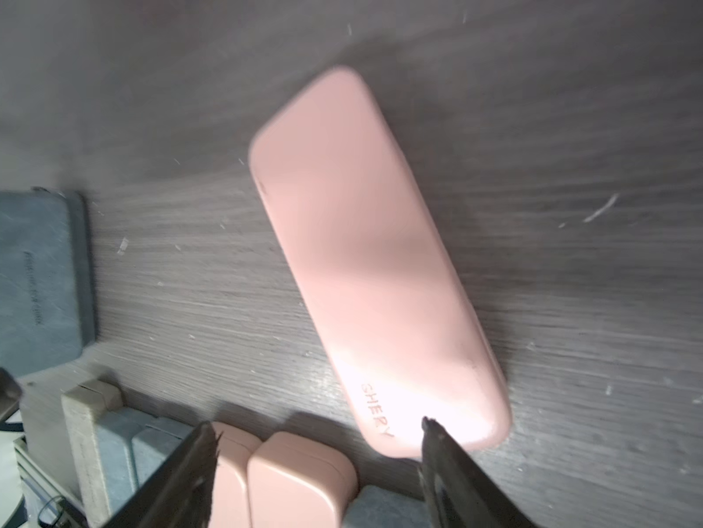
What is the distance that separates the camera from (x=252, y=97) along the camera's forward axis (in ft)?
0.58

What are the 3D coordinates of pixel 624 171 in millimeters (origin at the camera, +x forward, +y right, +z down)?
(115, 98, -31)

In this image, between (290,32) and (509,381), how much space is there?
0.20 m

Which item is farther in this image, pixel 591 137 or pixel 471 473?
pixel 591 137

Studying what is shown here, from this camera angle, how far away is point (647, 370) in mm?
122

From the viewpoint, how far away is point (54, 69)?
0.913 ft

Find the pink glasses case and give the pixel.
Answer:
[373,273]

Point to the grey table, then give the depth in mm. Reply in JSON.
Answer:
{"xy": [602, 137], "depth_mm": 116}

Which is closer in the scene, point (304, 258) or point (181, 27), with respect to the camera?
point (304, 258)

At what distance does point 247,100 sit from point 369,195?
0.371 feet

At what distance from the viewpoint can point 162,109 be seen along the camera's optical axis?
0.21m

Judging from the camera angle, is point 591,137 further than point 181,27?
No

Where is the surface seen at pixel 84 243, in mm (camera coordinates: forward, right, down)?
(287, -281, -20)

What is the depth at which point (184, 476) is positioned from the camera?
7.0cm

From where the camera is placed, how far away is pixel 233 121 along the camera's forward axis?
18.7cm

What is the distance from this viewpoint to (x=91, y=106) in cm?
25.9

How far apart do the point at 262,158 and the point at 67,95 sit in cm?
29.5

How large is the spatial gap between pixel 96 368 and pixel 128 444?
0.14 m

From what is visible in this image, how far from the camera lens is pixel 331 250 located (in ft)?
0.45
